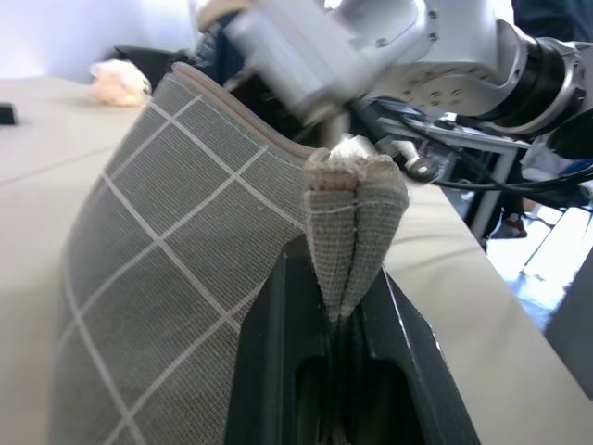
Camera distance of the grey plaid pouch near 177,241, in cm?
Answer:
12.0 cm
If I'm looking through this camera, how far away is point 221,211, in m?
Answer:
0.120 m
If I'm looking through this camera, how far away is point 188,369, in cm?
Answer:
9.7 cm
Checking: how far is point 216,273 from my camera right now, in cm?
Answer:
10.9 cm
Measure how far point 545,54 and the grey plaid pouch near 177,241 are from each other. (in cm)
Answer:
26.7 cm
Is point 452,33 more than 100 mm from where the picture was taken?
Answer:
Yes
